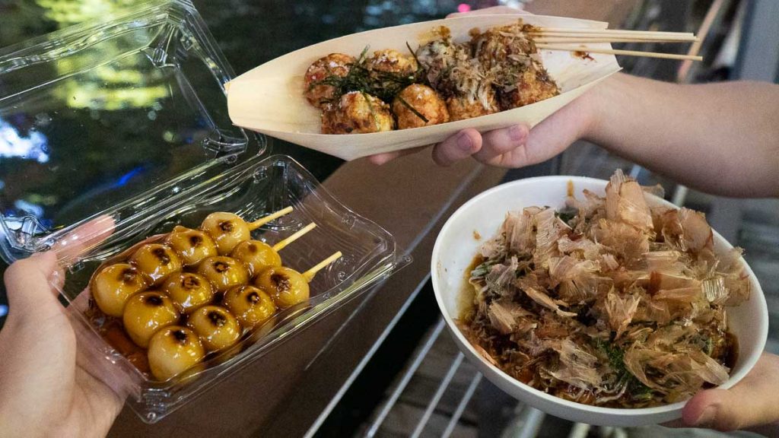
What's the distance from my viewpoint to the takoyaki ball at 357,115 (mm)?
416 mm, roughly.
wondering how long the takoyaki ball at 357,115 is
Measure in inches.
I'd say 1.5 in.
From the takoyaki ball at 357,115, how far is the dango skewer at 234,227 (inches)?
About 3.7 in.
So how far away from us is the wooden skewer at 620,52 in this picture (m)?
Roughly 0.444 m from the viewpoint.
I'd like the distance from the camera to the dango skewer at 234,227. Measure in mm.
Close to 393 mm.
